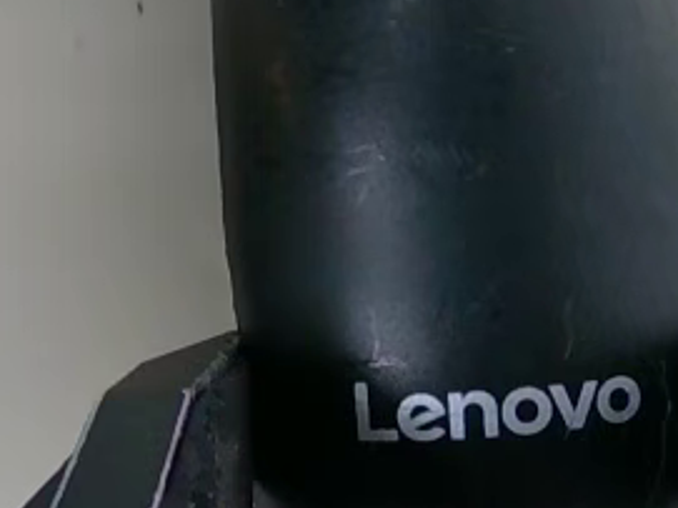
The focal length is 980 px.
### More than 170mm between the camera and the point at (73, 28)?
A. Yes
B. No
B

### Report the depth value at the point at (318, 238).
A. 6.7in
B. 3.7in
B

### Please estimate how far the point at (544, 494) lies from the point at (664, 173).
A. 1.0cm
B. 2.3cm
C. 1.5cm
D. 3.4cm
D

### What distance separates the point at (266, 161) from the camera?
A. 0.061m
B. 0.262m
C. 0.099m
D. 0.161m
C

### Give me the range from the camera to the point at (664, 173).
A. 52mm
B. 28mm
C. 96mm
C

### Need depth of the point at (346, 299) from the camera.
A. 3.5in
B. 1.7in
A

